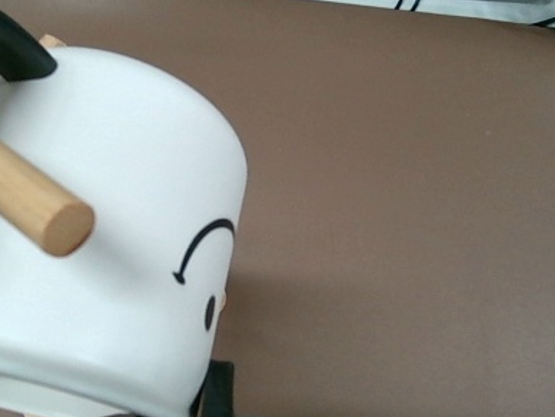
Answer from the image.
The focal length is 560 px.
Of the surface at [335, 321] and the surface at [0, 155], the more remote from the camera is the surface at [335, 321].
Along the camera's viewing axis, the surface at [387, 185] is 46.1 centimeters out.
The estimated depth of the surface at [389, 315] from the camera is 43.0 centimeters.
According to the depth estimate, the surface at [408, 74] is 49.3 centimeters from the camera.
